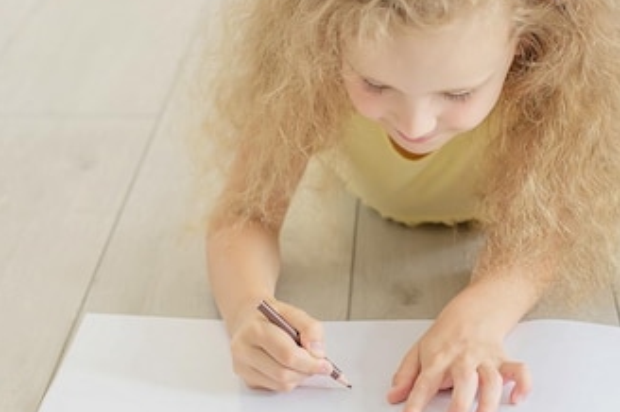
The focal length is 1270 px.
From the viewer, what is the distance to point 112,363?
4.03 feet

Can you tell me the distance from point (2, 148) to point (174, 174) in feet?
0.81

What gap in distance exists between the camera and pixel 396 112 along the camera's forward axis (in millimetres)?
1101

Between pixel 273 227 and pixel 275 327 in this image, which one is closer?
pixel 275 327

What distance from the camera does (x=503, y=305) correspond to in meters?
1.21

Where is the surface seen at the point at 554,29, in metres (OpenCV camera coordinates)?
(0.22, -0.16, 1.15)

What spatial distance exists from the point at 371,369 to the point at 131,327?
256mm

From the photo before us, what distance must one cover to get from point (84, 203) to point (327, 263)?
0.33 metres

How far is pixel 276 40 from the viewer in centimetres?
121

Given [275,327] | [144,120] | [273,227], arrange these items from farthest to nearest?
[144,120]
[273,227]
[275,327]

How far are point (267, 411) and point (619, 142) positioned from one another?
1.45 ft

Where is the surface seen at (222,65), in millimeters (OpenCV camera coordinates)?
(-92, -148, 1344)

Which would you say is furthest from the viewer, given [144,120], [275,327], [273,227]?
[144,120]

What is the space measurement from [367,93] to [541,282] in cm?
28

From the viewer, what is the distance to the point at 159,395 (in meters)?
1.17

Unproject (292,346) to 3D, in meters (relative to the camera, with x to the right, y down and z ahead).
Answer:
(-0.02, 0.12, 1.12)

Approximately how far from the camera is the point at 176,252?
145 cm

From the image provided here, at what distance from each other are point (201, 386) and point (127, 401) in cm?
7

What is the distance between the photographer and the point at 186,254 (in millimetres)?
1439

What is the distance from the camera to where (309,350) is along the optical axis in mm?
1128

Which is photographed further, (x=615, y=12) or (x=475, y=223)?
(x=475, y=223)

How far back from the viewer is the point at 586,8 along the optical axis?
115cm

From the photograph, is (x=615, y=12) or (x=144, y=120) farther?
(x=144, y=120)
